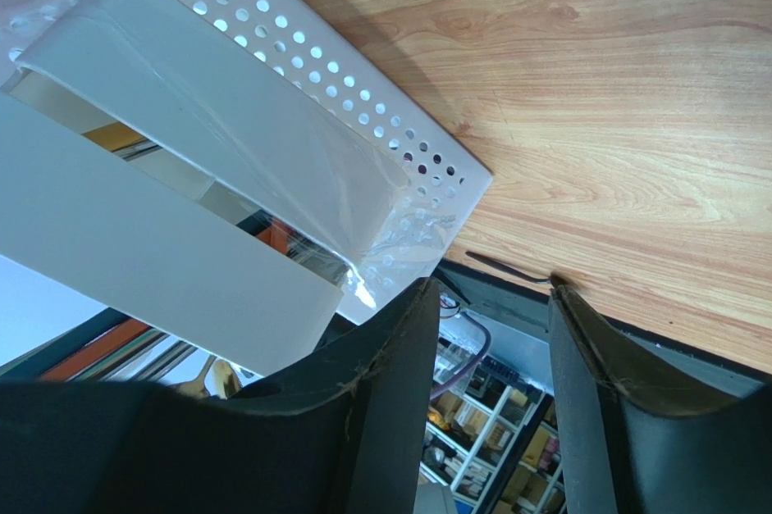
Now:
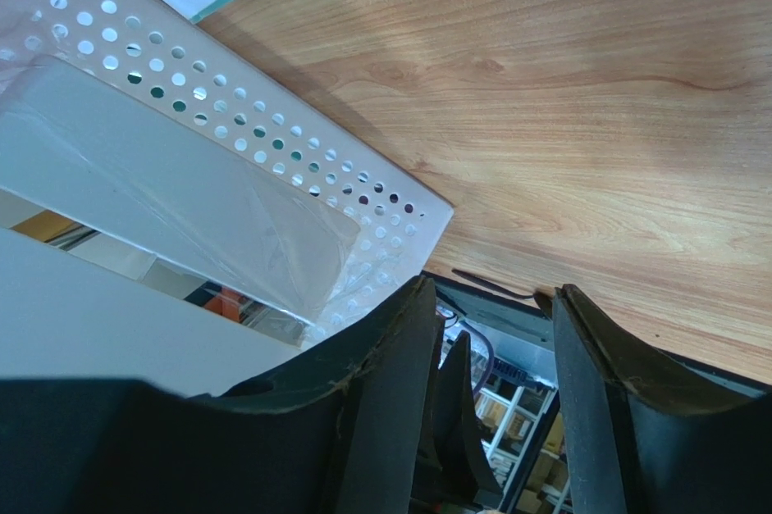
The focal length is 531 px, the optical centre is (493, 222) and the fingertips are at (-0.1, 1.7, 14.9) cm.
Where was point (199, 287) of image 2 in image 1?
[253, 214]
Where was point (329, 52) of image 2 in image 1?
[398, 0]
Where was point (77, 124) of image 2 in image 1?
[150, 38]
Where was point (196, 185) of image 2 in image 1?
[258, 115]
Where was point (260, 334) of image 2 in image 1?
[309, 272]
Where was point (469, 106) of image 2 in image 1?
[533, 58]
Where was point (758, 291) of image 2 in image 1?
out of view
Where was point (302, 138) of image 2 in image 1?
[354, 90]
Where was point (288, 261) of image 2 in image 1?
[339, 202]
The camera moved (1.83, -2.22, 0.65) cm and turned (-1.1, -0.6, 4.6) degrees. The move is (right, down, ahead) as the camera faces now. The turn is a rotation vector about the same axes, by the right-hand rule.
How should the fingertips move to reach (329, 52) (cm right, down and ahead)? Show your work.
Same point in image 1: (398, 0)
Lens distortion: small
Without the rotation = (398, 0) rotated by (1.1, 0.6, -4.6) degrees = (385, -3)
Disparity in x = 385 - 329 = 56 px
Pixels from centre = 385 - 493 = -108 px
Depth = (focal length × move right - pixels from centre × move ahead) / disparity = (531 × 1.83 - (-108) × 0.65) / 56 = (971.73 - (-70.2)) / 56 = 1041.93 / 56 = 18.6 cm
Right of the camera = (x - centre x) × depth / focal length = (329 - 493) × 18.6 / 531 = -5.7 cm
Down from the camera = (y - centre y) × depth / focal length = (52 - 222) × 18.6 / 531 = -6.0 cm
From the fingertips = (right, down, depth) - fingertips = (-5.7, -6.0, 18.6) - (-0.1, 1.7, 14.9) = (-5.6, -7.7, 3.7) cm
Between the fingers? no
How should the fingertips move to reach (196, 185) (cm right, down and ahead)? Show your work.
Same point in image 1: (258, 115)
Lens distortion: small
Without the rotation = (258, 115) rotated by (1.1, 0.6, -4.6) degrees = (256, 124)
Disparity in y = 124 - 185 = -61 px
Pixels from centre = 124 - 222 = -98 px
Depth = (focal length × move down - pixels from centre × move ahead) / disparity = (531 × (-2.22) - (-98) × 0.65) / (-61) = (-1178.82 - (-63.7)) / (-61) = -1115.12 / (-61) = 18.3 cm
Right of the camera = (x - centre x) × depth / focal length = (196 - 493) × 18.3 / 531 = -10.2 cm
Down from the camera = (y - centre y) × depth / focal length = (185 - 222) × 18.3 / 531 = -1.3 cm
From the fingertips = (right, down, depth) - fingertips = (-10.2, -1.3, 18.3) - (-0.1, 1.7, 14.9) = (-10.1, -3.0, 3.4) cm
Between the fingers? no
